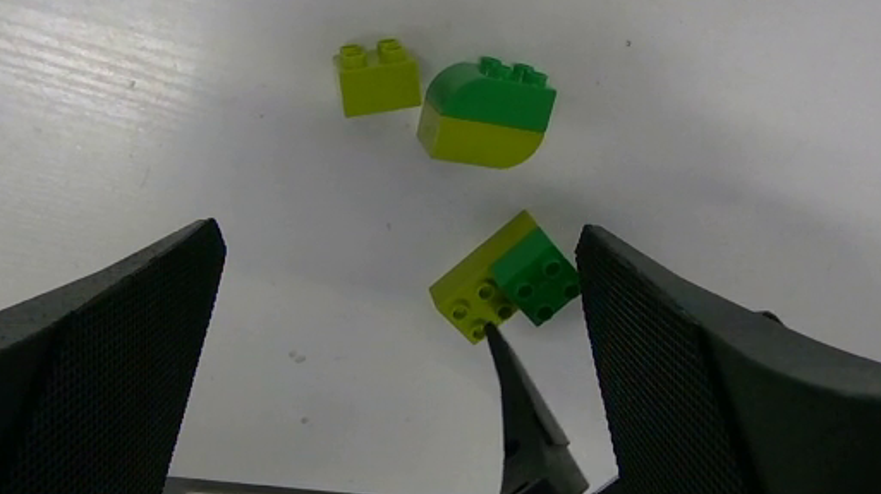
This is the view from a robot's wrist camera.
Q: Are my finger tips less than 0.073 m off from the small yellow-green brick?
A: No
